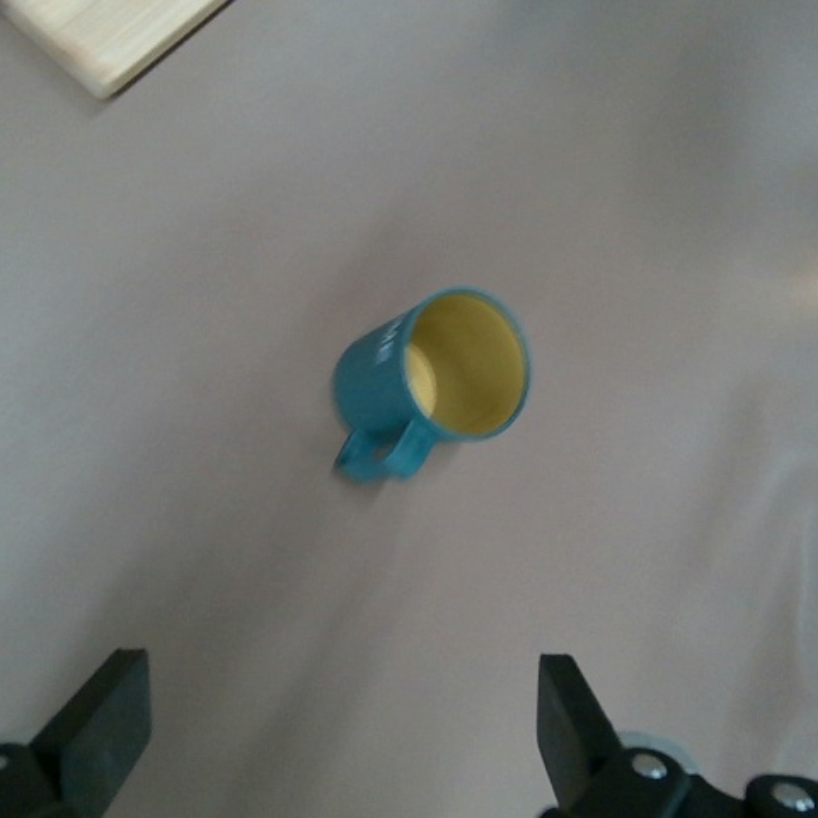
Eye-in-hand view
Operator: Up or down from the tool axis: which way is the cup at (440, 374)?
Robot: up
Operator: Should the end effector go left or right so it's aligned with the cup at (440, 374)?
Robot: right
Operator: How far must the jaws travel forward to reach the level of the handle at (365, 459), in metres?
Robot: 0.22 m
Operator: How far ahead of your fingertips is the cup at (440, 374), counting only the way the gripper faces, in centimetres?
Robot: 25 cm
